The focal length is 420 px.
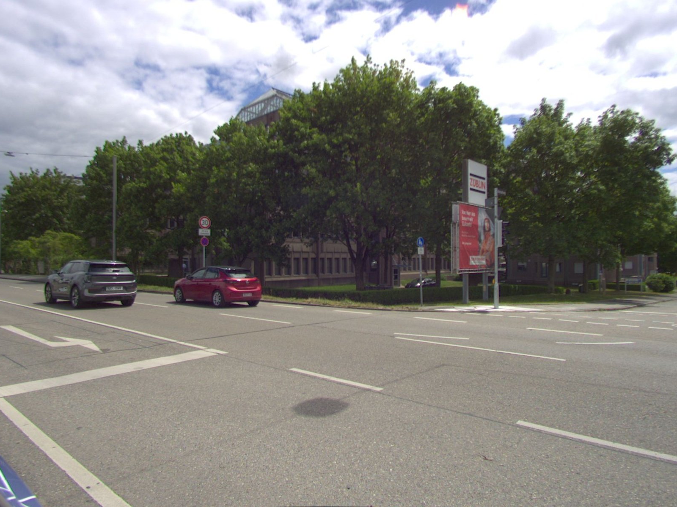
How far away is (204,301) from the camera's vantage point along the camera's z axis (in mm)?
14944

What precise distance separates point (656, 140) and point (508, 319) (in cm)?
1776

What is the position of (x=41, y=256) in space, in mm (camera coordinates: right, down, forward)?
(-35266, 329, 49100)

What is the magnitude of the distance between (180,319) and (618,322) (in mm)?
12028

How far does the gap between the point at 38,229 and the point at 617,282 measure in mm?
72899

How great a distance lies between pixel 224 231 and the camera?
27610 millimetres

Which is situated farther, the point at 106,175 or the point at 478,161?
the point at 106,175

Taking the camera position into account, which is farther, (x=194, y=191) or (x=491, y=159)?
(x=194, y=191)

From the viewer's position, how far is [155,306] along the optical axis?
14842 mm

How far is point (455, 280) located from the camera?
188 feet

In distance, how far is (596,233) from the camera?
22010 mm

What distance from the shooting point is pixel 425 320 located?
446 inches

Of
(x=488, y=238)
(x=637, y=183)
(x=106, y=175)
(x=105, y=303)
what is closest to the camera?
(x=105, y=303)

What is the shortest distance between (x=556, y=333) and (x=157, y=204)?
103 ft

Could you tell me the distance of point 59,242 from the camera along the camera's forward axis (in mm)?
43128

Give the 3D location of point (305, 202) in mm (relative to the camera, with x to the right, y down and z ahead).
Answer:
(-2074, -3124, 26356)

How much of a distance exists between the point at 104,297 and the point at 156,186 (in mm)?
21656

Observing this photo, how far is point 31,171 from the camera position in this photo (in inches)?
2368

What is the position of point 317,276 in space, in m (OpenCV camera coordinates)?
(-2.17, 2.34, 44.42)

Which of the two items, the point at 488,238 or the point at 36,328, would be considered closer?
the point at 36,328

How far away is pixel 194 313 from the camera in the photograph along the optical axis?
12.8 meters

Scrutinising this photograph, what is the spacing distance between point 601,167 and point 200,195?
25.9m

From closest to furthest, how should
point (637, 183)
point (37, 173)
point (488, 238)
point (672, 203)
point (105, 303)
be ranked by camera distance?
point (105, 303), point (488, 238), point (637, 183), point (672, 203), point (37, 173)
